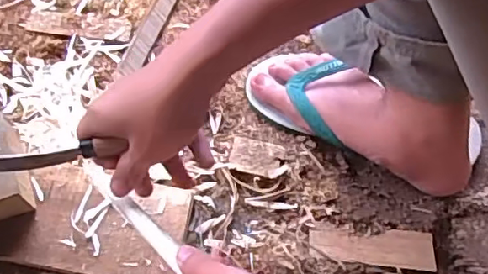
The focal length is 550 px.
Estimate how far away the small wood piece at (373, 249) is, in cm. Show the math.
Endpoints: (309, 240), (434, 253)
Physical size ~ 13.1 cm
Apparent size = sqrt((434 - 309)**2 + (253 - 240)**2) = 126 px
Distance from the camera = focal length * physical size / apparent size = 550 * 13.1 / 126 = 57.2 cm
